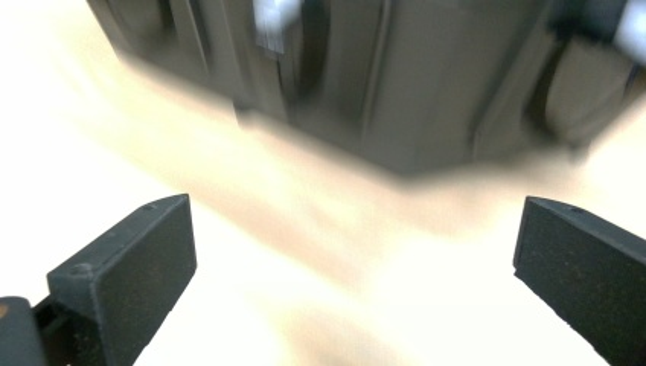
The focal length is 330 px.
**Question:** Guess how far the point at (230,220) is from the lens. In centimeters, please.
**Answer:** Its depth is about 20.1 cm.

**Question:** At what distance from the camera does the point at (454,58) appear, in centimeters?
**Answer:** About 14.3 cm.

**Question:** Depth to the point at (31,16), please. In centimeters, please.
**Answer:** 33.0 cm or so.

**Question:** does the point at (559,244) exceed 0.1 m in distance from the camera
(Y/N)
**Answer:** N

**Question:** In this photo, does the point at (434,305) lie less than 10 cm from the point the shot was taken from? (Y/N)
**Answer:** N

